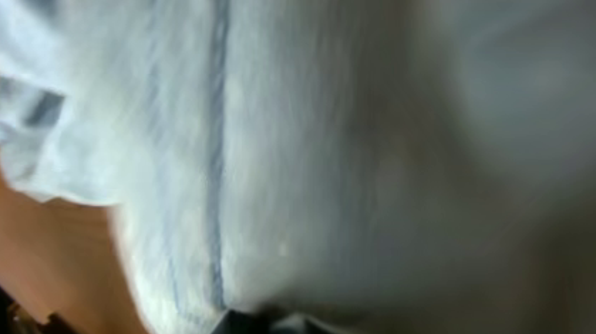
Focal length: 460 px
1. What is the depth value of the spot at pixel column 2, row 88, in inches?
6.6 in
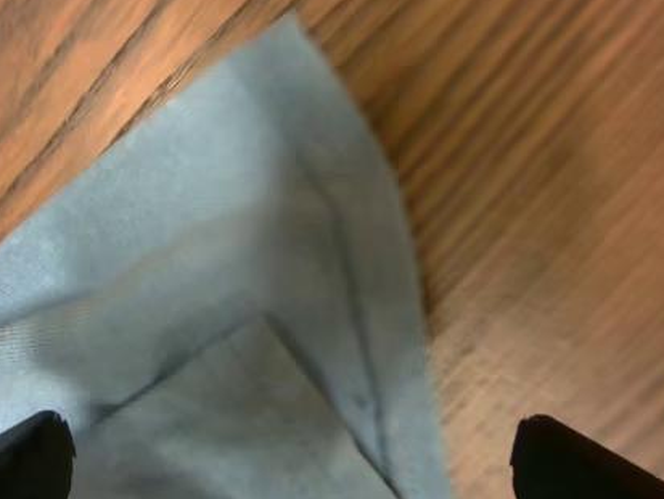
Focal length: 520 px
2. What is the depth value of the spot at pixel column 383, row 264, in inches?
4.7 in
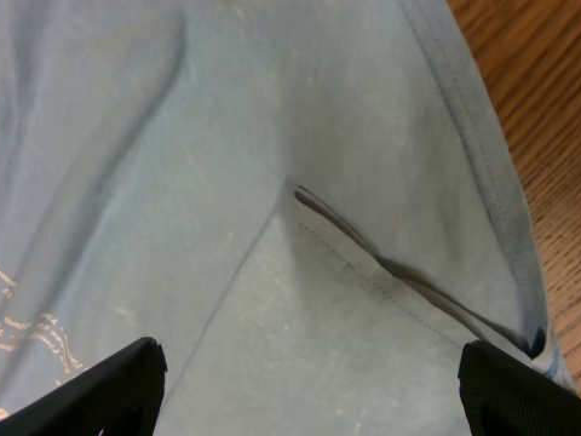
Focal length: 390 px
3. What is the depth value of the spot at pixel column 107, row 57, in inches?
6.7 in
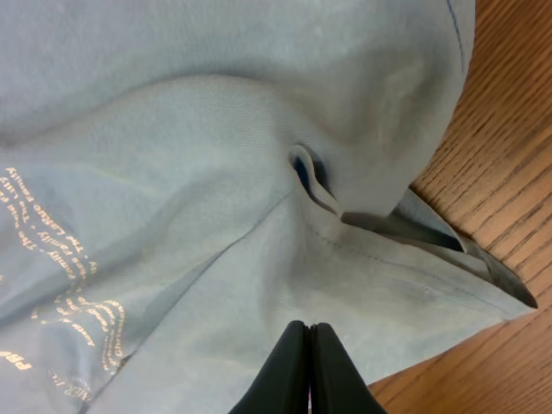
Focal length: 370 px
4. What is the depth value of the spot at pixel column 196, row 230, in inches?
7.8 in
